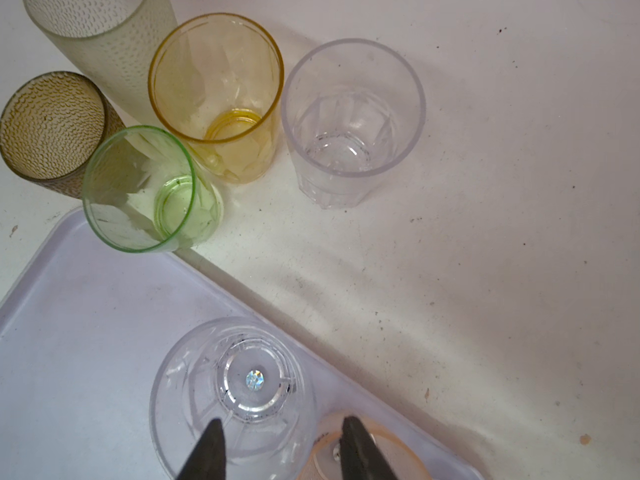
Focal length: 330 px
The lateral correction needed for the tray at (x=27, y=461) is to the left.
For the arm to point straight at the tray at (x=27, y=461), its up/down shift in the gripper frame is 16 centimeters down.
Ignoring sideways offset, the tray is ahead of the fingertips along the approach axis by 9 centimeters.
